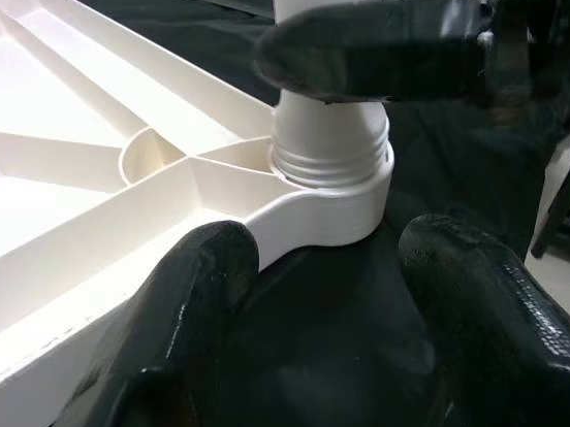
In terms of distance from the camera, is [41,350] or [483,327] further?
[41,350]

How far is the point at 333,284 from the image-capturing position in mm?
193

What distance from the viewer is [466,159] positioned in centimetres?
25.8

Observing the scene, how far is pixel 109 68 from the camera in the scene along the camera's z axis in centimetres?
30.8

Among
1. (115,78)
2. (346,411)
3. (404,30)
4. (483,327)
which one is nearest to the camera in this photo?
(483,327)

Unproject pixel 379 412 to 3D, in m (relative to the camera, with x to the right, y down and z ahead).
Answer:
(0.035, 0.073, 0.156)

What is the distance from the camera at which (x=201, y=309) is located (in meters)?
0.066

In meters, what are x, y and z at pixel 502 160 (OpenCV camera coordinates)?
(0.134, -0.033, 0.256)

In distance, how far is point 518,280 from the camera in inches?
2.54

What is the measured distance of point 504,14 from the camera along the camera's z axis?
104 mm

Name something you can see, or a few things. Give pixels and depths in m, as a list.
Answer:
- corner socket [327, 166]: 0.177 m

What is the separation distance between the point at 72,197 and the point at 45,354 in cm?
11.3

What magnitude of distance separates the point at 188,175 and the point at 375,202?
85mm

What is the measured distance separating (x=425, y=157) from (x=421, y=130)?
2.9 cm

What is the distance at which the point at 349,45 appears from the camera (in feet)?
0.391

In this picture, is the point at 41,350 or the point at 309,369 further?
the point at 309,369

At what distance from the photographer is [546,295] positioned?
0.063 m

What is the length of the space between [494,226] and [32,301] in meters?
0.212
